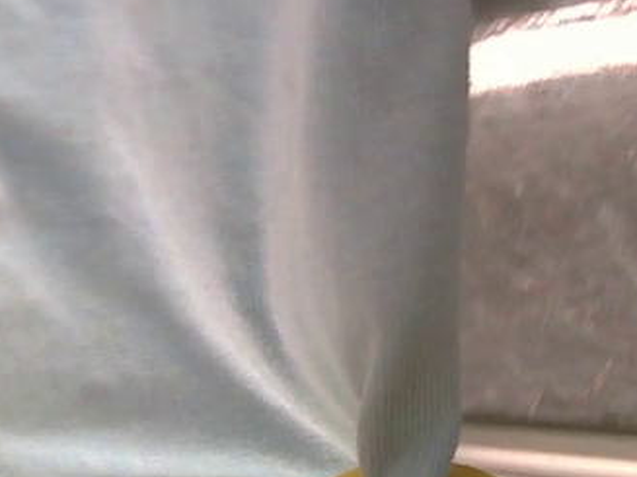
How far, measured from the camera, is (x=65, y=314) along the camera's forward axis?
8.17 inches

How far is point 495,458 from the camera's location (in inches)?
10.22

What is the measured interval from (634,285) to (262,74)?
0.100 metres

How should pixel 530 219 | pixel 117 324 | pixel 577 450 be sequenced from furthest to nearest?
pixel 577 450
pixel 117 324
pixel 530 219

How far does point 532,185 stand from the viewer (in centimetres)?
17.1

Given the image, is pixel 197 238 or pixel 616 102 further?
pixel 197 238

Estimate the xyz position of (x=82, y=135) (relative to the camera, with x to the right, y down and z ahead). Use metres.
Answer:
(-0.057, -0.026, 0.196)

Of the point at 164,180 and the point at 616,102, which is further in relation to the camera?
the point at 164,180

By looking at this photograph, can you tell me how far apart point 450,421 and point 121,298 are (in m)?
0.134

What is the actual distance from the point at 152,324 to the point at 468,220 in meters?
0.083

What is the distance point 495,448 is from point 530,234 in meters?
0.104

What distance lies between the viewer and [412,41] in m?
0.114

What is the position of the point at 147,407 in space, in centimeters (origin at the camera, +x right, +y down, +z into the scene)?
(-4.2, 4.2, 19.7)

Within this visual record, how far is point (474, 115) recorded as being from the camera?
16.6 cm

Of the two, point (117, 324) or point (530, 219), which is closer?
point (530, 219)

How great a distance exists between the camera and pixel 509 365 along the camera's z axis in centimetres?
22.1

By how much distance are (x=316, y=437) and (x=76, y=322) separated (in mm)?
72

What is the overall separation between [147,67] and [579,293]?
0.118 m

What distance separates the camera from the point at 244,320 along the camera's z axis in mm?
182

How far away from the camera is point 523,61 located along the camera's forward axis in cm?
15.0

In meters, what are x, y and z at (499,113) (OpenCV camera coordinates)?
(0.039, -0.027, 0.162)

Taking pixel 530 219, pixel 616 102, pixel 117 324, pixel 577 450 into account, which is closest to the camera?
pixel 616 102

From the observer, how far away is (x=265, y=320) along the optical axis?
0.581ft
